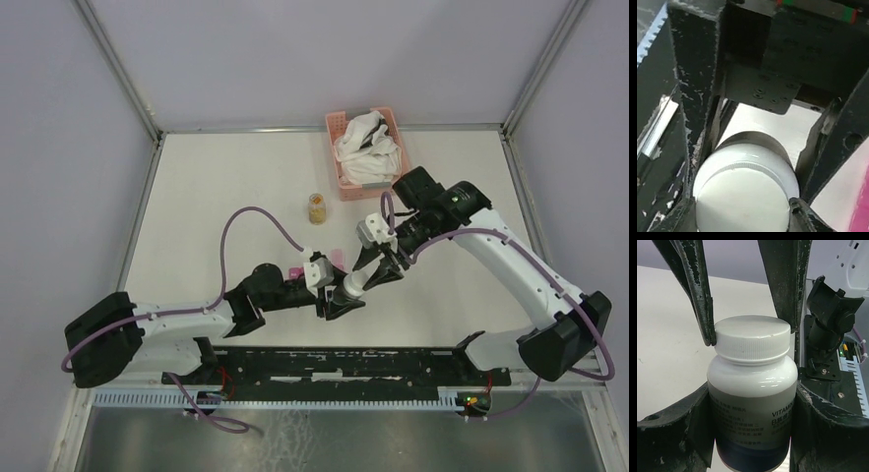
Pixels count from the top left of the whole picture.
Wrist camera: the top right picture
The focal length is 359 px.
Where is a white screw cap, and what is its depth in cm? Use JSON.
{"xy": [742, 210], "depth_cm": 14.5}
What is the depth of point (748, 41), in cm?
16.3
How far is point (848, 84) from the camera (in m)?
0.162
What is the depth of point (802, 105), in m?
0.213
